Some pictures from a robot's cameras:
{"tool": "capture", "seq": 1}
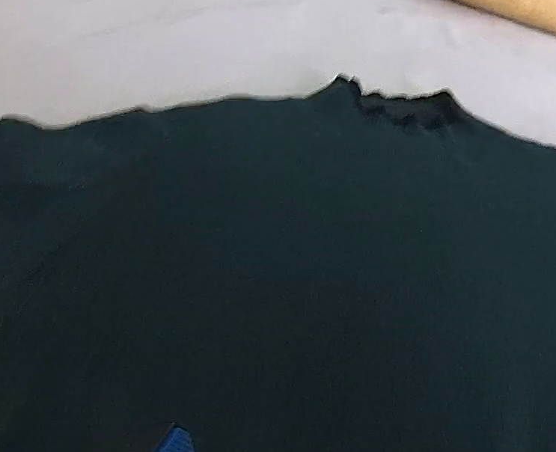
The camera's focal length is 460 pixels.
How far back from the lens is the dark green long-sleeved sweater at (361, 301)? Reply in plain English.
217 millimetres, roughly.

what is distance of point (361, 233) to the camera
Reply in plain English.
250 millimetres.

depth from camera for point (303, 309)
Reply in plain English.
Roughly 211 millimetres from the viewpoint.

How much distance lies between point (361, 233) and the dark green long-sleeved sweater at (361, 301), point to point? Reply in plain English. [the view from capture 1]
My estimate is 46 millimetres.

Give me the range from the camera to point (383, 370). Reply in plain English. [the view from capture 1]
191 millimetres or so.

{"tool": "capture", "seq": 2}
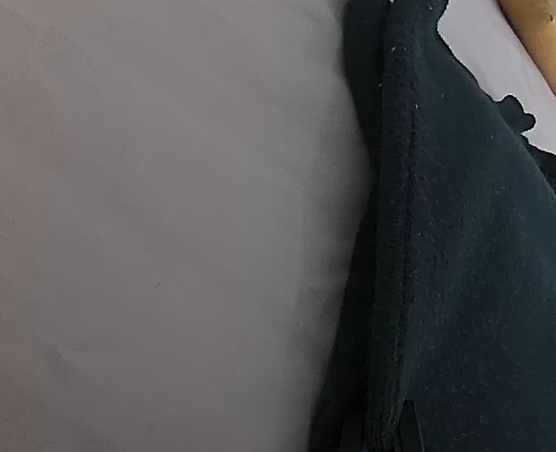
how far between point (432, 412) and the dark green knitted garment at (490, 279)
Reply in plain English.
76 millimetres or so.

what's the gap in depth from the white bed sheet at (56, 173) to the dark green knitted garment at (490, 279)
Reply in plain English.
Estimated 97 millimetres.

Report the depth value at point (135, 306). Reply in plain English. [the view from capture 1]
204 millimetres or so.

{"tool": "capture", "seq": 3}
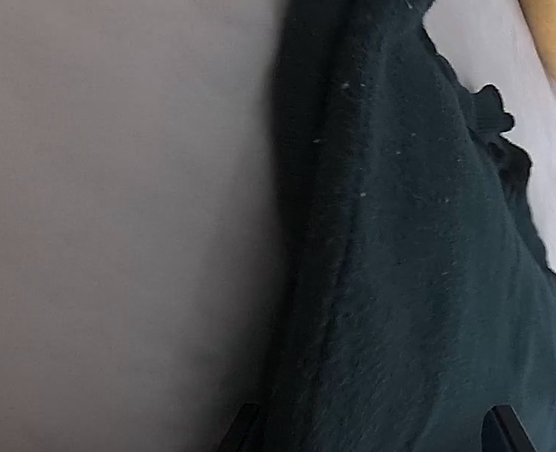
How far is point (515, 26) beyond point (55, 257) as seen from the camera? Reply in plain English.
Just about 483 millimetres.

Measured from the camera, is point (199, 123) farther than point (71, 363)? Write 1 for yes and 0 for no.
1

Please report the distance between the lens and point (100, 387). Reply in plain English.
Roughly 84 millimetres from the viewpoint.

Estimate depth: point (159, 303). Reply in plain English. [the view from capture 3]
The depth is 99 millimetres.

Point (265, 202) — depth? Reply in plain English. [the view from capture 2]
Close to 132 millimetres.

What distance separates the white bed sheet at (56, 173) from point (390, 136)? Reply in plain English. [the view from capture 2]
Estimated: 120 millimetres.

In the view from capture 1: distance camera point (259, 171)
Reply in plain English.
The depth is 278 millimetres.

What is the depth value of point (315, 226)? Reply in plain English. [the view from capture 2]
Approximately 144 millimetres.

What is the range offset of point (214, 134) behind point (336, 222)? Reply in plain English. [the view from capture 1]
Roughly 47 millimetres farther from the camera.

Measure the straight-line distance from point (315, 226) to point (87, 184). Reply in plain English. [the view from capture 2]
Around 73 millimetres, point to point.

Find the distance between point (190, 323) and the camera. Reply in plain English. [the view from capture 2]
Close to 100 millimetres.

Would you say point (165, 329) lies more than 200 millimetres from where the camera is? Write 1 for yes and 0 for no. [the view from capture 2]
0

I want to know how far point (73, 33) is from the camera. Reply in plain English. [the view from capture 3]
About 87 millimetres from the camera.

